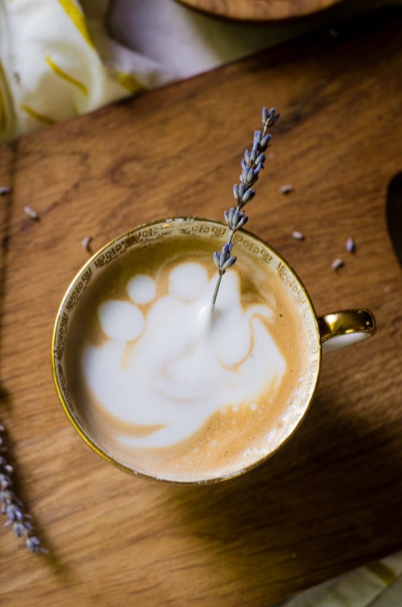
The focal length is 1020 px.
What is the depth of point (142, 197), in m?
0.39
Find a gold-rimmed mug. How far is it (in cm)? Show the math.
Location: (243, 239)
Edges: (54, 326), (375, 322)
Apparent span = sqrt((375 - 54)**2 + (326 - 322)**2) = 321 px
Physical span ~ 10.7 cm
Distance from the camera = focal length * physical span / apparent span = 1020 * 10.7 / 321 = 34.0 cm
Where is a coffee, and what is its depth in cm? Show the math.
Location: (188, 358)
Edges: (70, 387), (308, 329)
Apparent span = sqrt((308 - 70)**2 + (387 - 329)**2) = 245 px
Physical span ~ 8.4 cm
Distance from the camera = focal length * physical span / apparent span = 1020 * 8.4 / 245 = 35.0 cm
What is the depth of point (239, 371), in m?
0.35
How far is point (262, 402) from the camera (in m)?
0.35
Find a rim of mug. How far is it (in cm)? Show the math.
Location: (100, 449)
Edges: (151, 478), (206, 218)
Apparent span = sqrt((206 - 151)**2 + (478 - 218)**2) = 266 px
Physical span ~ 8.6 cm
Distance from the camera = focal length * physical span / apparent span = 1020 * 8.6 / 266 = 33.0 cm
